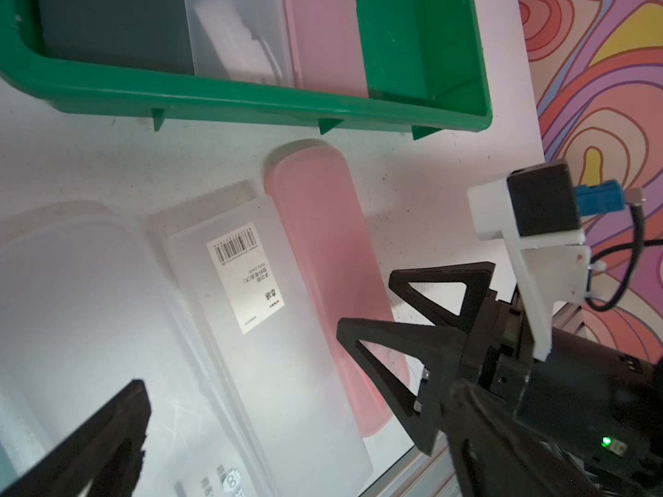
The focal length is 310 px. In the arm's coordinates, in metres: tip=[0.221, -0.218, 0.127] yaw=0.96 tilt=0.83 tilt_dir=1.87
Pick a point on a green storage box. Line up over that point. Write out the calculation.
Green storage box: pixel (188, 100)
Going straight down, the gripper lands at: (197, 340)
Error right in the image ≈ -0.025 m
Error up in the image ≈ 0.108 m
Image right, in the arm's axes = (cos(yaw), sin(yaw)) = (cos(0.96), sin(0.96)) = (0.574, 0.819)
Image up, in the arm's axes = (-sin(yaw), cos(yaw)) = (-0.819, 0.574)
Move = error right · image right + error up · image up = -0.025 · (0.574, 0.819) + 0.108 · (-0.819, 0.574) = (-0.103, 0.042) m
Goal = tip + move = (0.221, -0.218) + (-0.103, 0.042) = (0.118, -0.176) m
Distance to move = √((-0.103)² + 0.042²) = 0.111 m
Lined up to begin with (within 0.02 m)? 0.111 ≥ 0.02, so no
